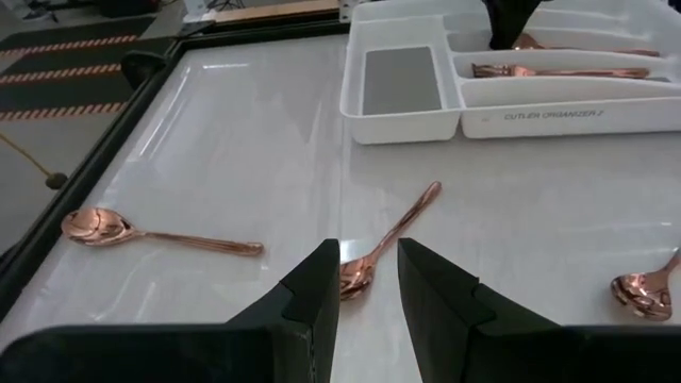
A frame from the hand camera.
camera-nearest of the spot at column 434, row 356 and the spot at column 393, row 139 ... spot at column 434, row 356
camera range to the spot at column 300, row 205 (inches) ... 13.6
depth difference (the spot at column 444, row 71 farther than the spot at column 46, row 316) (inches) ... 5.4
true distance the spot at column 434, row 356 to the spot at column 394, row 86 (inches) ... 16.5
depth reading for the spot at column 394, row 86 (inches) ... 17.9
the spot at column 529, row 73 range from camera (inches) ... 15.2
